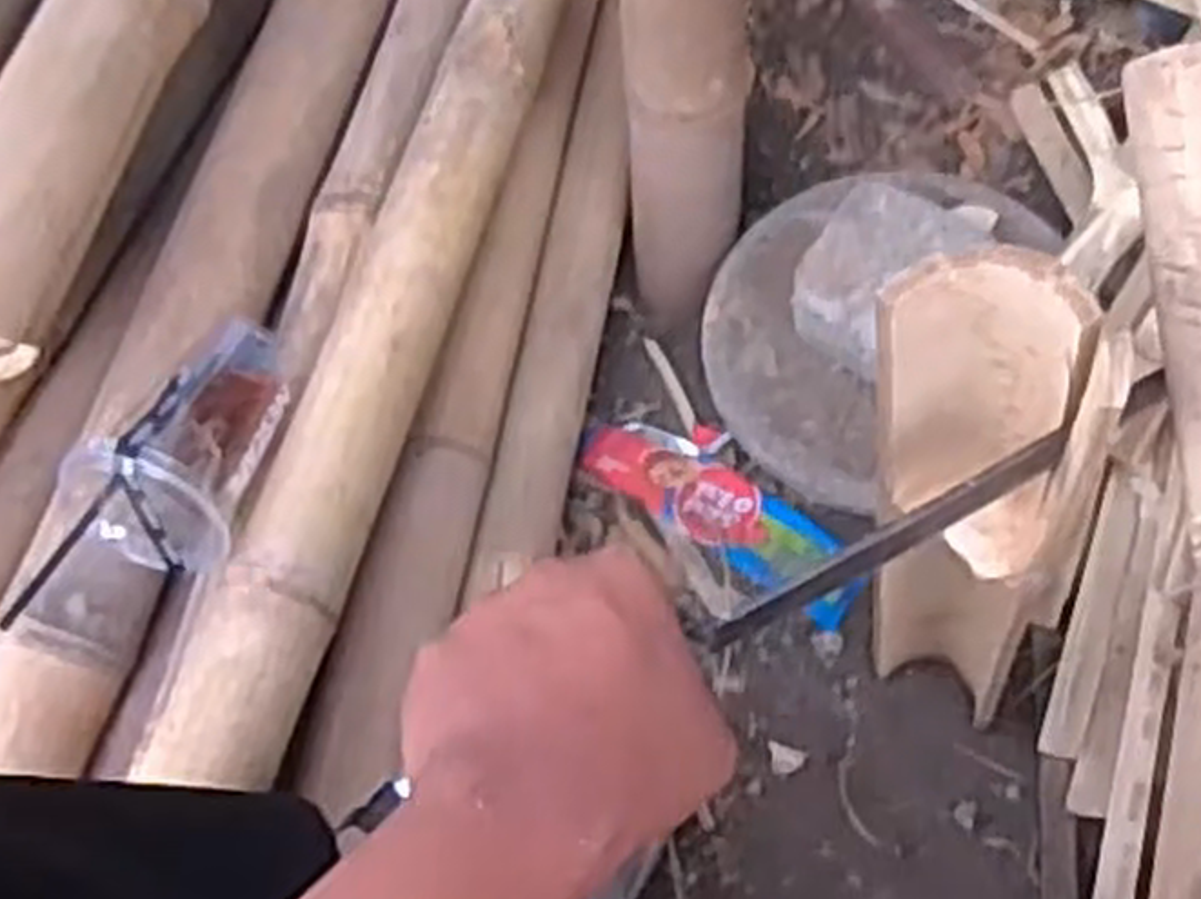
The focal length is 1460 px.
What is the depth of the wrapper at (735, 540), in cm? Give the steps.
Edge pixels: (589, 431), (850, 608)
Actual size: about 20.6 cm
Size in pixels = sqrt((850 - 589)^2 + (608 - 431)^2) = 315 px
Distance from the camera = focal length * actual size / size in pixels = 1460 * 20.6 / 315 = 95.5 cm
